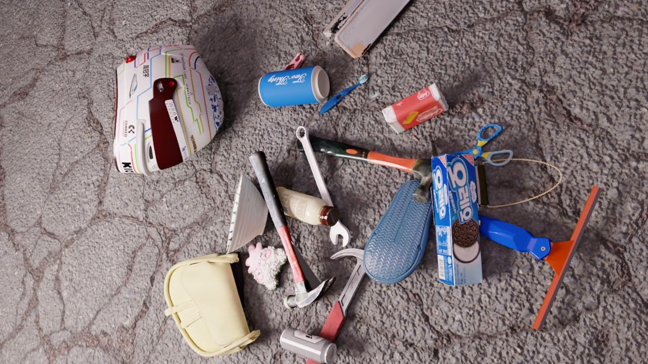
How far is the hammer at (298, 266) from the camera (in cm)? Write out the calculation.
Opposite edges: (262, 151), (300, 308)
True span across the view ~ 32.5 cm
Span in the image = sqrt((300 - 262)**2 + (308 - 151)**2) = 162 px
Focal length ~ 460 px
Depth = focal length * true span / span in the image = 460 * 32.5 / 162 = 92.3 cm
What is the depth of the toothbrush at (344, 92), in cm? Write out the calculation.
Opposite edges: (319, 111), (367, 75)
True span across the view ~ 13.1 cm
Span in the image = sqrt((367 - 319)**2 + (111 - 75)**2) = 60 px
Depth = focal length * true span / span in the image = 460 * 13.1 / 60 = 100.4 cm
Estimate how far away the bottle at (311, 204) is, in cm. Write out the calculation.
Opposite edges: (279, 200), (339, 218)
True span across the view ~ 12.8 cm
Span in the image = sqrt((339 - 279)**2 + (218 - 200)**2) = 63 px
Depth = focal length * true span / span in the image = 460 * 12.8 / 63 = 93.5 cm
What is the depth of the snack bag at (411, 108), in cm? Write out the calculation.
Opposite edges: (387, 123), (443, 95)
True span across the view ~ 12.1 cm
Span in the image = sqrt((443 - 387)**2 + (123 - 95)**2) = 63 px
Depth = focal length * true span / span in the image = 460 * 12.1 / 63 = 88.3 cm
